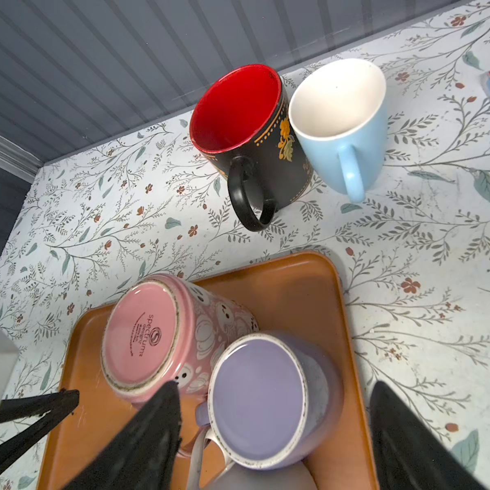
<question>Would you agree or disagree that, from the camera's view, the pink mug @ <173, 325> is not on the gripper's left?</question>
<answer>disagree</answer>
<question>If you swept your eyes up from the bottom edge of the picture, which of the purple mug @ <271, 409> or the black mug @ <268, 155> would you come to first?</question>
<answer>the purple mug</answer>
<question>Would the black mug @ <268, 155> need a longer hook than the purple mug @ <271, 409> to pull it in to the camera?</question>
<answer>yes</answer>
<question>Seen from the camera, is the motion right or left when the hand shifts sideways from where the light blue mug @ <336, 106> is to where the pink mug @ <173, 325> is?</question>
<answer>left</answer>
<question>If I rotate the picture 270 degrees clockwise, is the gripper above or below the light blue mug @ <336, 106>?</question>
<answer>below</answer>
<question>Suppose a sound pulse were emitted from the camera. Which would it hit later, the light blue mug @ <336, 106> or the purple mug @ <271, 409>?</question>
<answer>the light blue mug</answer>
